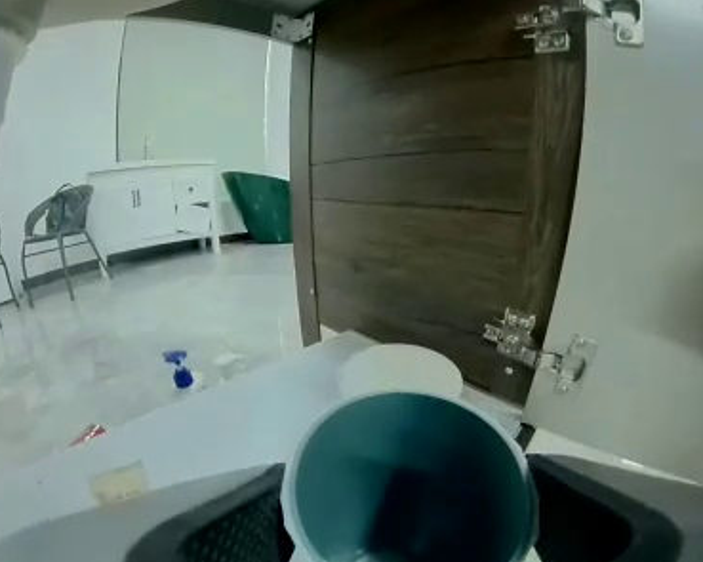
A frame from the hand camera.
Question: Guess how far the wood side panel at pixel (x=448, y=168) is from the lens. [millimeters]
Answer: Approx. 274 millimeters

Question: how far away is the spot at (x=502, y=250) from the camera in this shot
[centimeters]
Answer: Approx. 24.3 centimeters

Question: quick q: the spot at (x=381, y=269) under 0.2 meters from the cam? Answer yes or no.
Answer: No

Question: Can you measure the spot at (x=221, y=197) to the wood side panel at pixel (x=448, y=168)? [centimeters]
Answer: Approx. 314.3 centimeters

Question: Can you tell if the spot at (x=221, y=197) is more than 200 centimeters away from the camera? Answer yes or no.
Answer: Yes

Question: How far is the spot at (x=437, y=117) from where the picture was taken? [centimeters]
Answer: Approx. 27.3 centimeters

